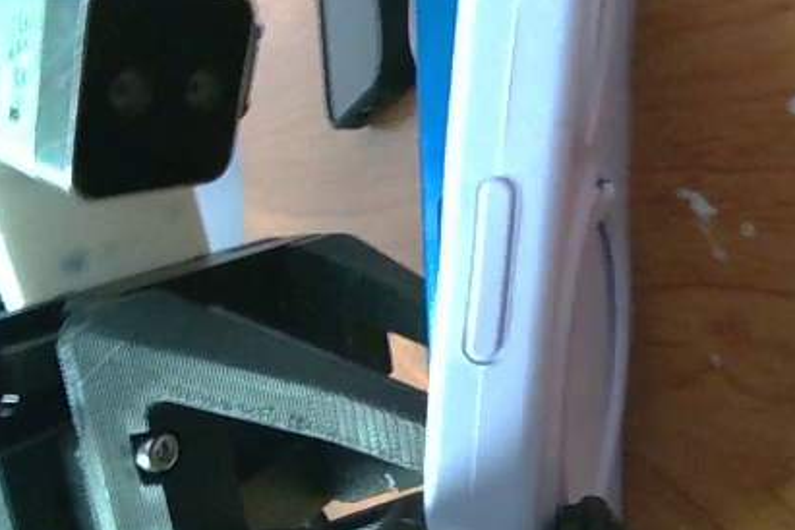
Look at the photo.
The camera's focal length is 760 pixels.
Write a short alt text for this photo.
A close-up of a pale device edge beside dark bracket-like parts on a tabletop.
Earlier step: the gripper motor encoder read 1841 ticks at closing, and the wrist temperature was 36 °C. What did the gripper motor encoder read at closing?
1841 ticks
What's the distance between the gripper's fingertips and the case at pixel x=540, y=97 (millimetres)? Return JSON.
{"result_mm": 55}
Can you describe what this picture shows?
A pale, rounded object with a long raised button stands upright in the foreground, with a black frame held by a bolt to its left and a boxy item with a dark front panel above that.
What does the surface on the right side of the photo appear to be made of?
Wood
